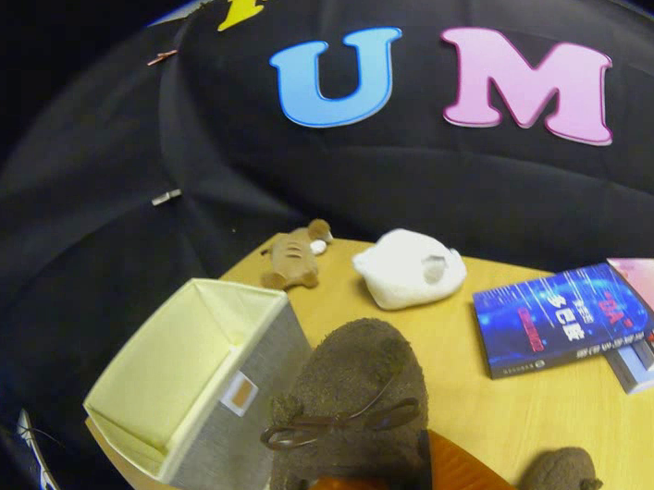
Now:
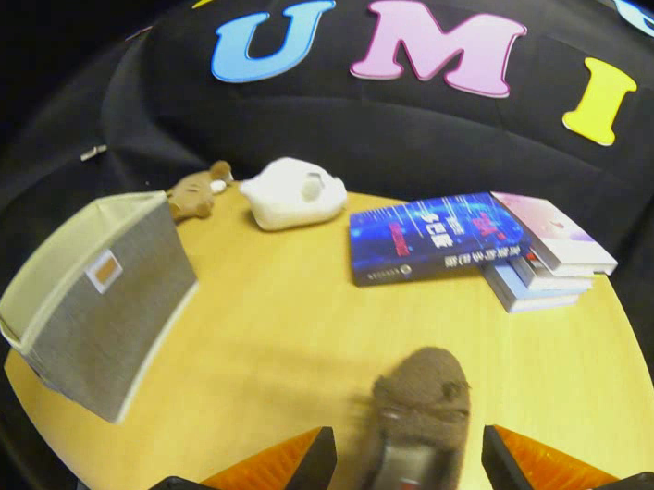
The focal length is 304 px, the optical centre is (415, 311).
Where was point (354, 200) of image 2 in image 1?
[471, 271]
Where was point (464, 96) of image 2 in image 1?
[566, 144]
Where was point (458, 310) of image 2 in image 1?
[584, 397]
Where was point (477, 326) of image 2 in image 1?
[601, 412]
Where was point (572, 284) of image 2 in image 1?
out of view
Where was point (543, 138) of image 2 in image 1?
[645, 186]
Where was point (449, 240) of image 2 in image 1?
[580, 332]
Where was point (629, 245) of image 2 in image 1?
out of view
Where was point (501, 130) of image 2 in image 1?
[606, 181]
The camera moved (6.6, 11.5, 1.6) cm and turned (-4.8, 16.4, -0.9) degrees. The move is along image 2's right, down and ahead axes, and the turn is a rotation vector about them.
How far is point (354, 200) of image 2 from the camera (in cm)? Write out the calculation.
Match in image 1: (471, 271)
Lens distortion: too large to triangulate
Depth by eye ~ 62.6 cm
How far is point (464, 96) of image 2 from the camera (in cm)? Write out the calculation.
Match in image 1: (566, 144)
Lens distortion: too large to triangulate
Depth by eye ~ 50.1 cm
